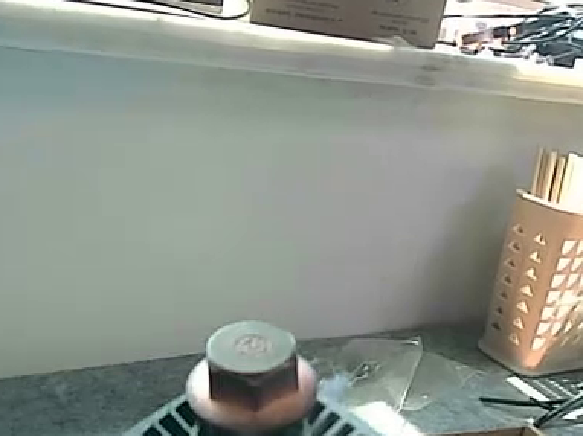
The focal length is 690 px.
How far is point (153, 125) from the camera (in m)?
0.499
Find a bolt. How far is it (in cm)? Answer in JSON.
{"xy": [252, 366], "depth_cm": 12.2}
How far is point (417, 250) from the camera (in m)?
0.669
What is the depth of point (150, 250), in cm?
53.6
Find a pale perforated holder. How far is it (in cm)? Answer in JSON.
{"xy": [557, 250], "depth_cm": 59.6}
